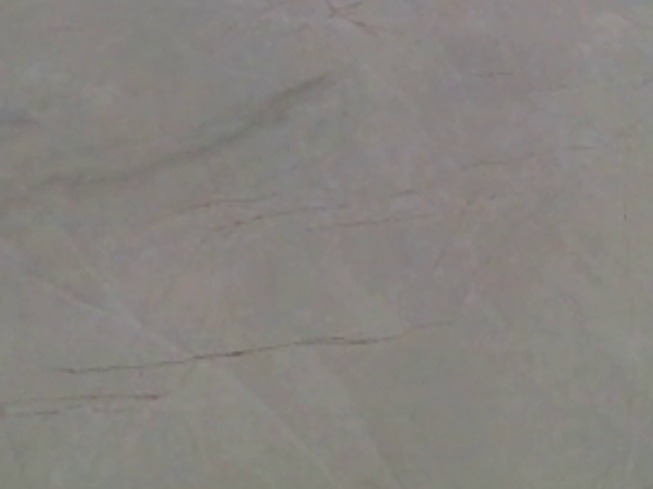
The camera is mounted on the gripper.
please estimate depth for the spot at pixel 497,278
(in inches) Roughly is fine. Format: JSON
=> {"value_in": 7}
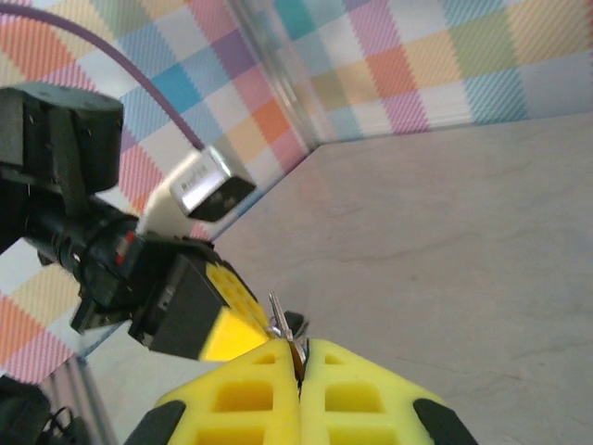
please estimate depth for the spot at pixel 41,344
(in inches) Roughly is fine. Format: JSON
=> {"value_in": 26}
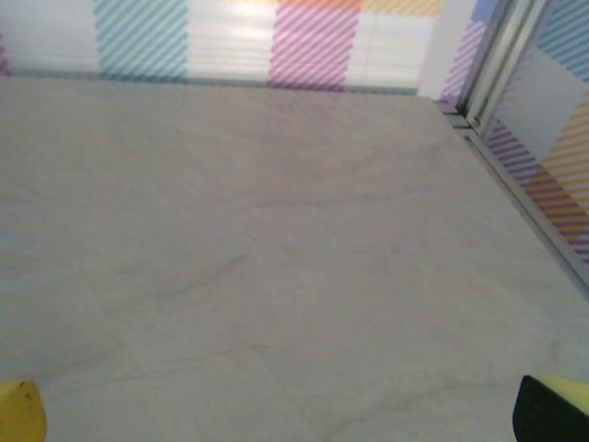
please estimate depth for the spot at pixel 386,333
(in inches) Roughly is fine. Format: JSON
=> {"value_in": 11}
